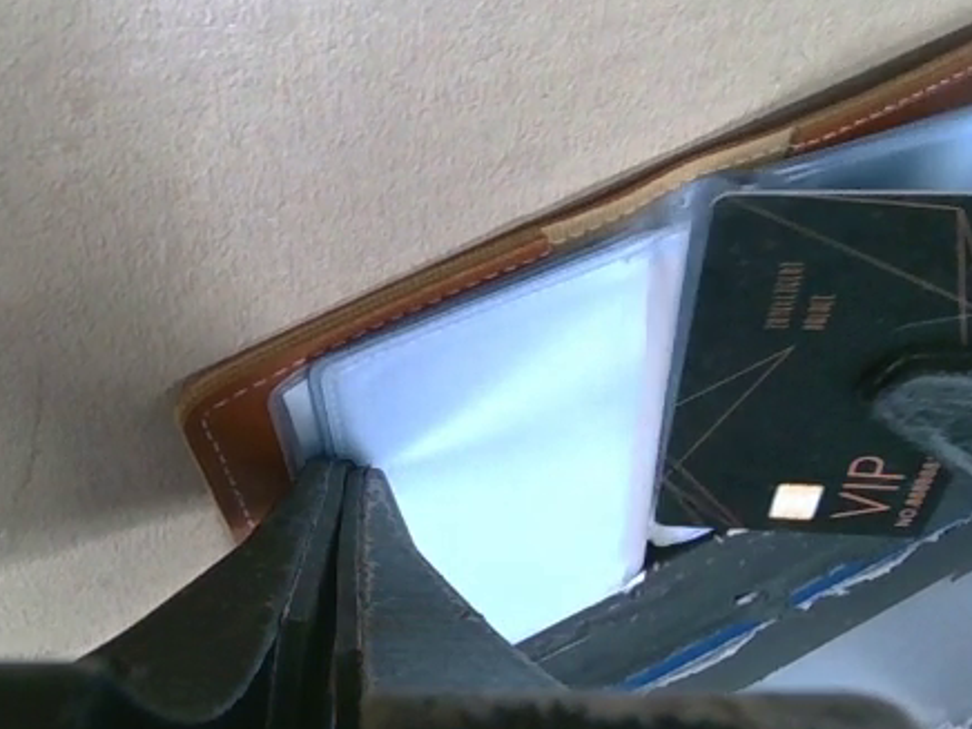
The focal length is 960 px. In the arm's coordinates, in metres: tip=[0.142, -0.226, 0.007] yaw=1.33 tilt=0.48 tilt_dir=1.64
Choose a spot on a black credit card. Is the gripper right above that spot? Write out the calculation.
Black credit card: pixel (848, 277)
Where the gripper would land: (333, 466)
Gap right in the picture ≈ 0.083 m
Gap up in the picture ≈ 0.022 m
Picture right, in the arm's axes = (cos(yaw), sin(yaw)) = (cos(1.33), sin(1.33)) = (0.238, 0.971)
Picture up, in the arm's axes = (-sin(yaw), cos(yaw)) = (-0.971, 0.238)
Move = gap right × picture right + gap up × picture up = 0.083 × (0.238, 0.971) + 0.022 × (-0.971, 0.238) = (-0.002, 0.086) m
Target = tip + move = (0.142, -0.226) + (-0.002, 0.086) = (0.140, -0.140) m
Length of the move = √((-0.002)² + 0.086²) = 0.086 m
Lined up (within 0.02 m)? 0.086 ≥ 0.02, so no
